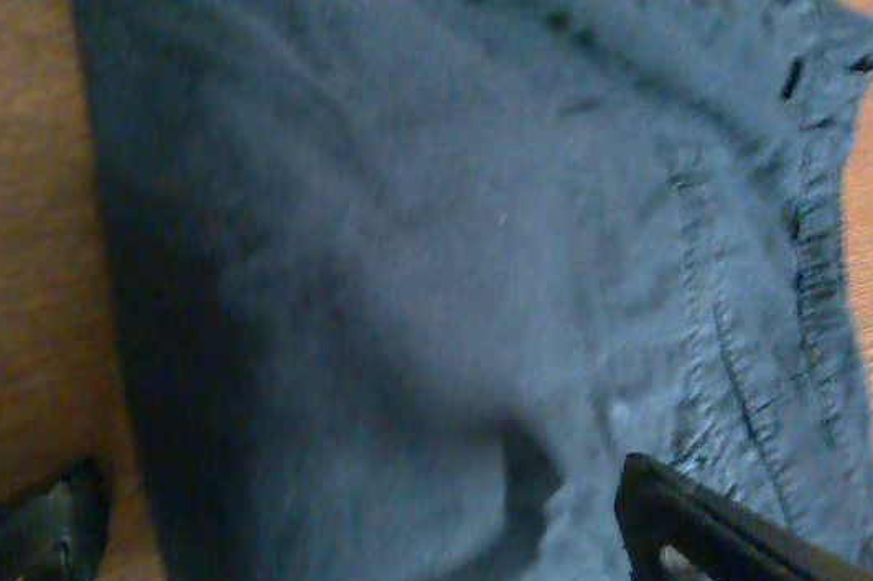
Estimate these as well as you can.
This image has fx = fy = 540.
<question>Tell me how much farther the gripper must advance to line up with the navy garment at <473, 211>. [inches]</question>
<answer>2.5 in</answer>
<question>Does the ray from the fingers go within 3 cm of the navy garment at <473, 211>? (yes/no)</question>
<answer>no</answer>
